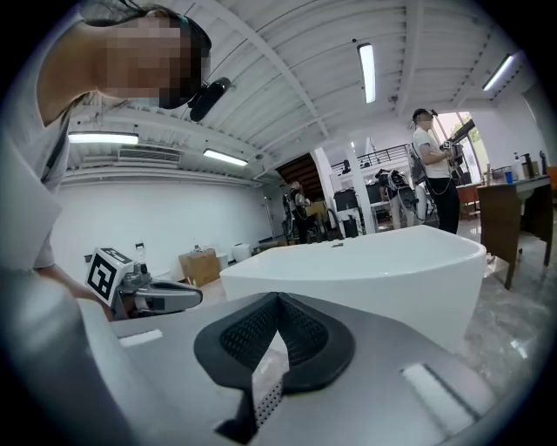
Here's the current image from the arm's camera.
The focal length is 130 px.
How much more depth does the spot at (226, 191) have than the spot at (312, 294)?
The spot at (226, 191) is farther by 3.46 m.
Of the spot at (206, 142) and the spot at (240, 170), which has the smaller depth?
The closer one is the spot at (206, 142).
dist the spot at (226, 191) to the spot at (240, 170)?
Roughly 0.79 m.
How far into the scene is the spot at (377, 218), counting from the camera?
Estimated at 2.60 m.
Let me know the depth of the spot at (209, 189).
The camera is 3.43 m from the spot at (209, 189).
